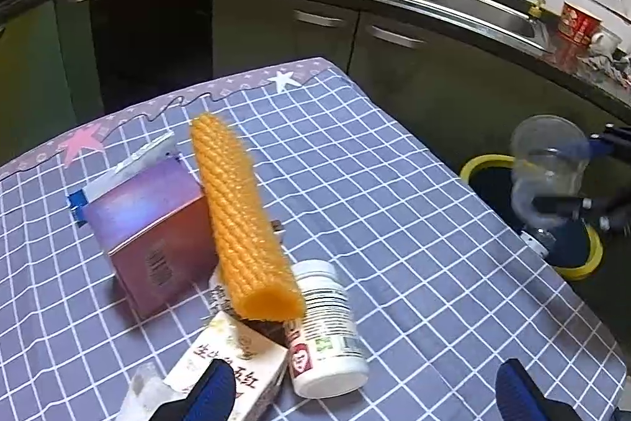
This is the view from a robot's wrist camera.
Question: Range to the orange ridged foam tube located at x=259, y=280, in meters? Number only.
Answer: 0.183

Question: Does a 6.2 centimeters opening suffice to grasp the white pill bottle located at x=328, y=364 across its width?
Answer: Yes.

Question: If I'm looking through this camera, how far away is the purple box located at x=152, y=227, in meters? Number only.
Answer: 0.206

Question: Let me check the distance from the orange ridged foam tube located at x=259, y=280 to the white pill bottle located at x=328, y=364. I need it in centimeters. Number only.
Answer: 6.3

